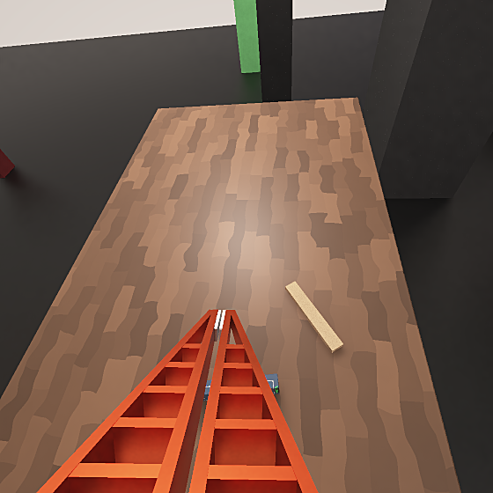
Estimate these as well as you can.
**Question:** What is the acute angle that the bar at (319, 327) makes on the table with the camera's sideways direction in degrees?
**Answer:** ~62°.

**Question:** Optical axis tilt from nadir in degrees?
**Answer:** ~38°.

